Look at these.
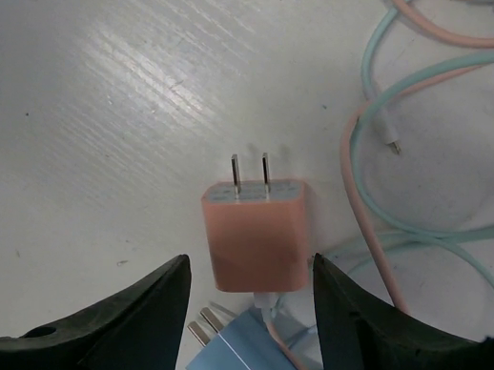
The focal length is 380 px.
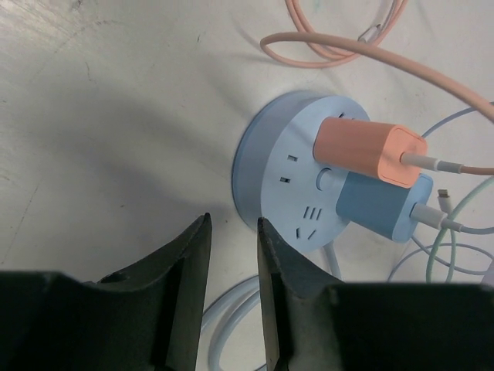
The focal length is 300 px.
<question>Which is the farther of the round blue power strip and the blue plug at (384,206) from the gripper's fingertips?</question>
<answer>blue plug</answer>
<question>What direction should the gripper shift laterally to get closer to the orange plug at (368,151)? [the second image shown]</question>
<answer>right</answer>
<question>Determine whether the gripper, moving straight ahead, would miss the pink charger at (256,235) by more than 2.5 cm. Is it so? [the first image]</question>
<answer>No</answer>
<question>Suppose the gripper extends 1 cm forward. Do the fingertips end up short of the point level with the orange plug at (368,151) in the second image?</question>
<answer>Yes</answer>
